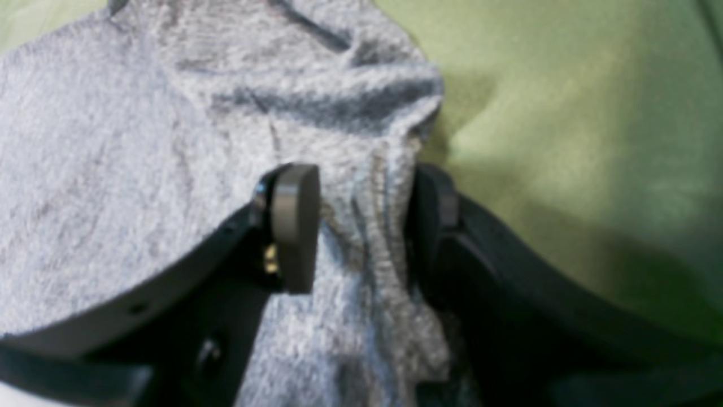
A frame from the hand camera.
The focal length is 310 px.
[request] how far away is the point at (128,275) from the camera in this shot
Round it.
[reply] ~15 centimetres
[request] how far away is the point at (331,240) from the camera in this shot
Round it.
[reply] ~11 centimetres
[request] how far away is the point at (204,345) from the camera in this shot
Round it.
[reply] ~7 centimetres
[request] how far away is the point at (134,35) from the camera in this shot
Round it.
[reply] ~18 centimetres
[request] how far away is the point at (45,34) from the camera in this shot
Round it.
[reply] ~21 centimetres
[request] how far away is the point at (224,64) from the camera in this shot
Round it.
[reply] ~14 centimetres
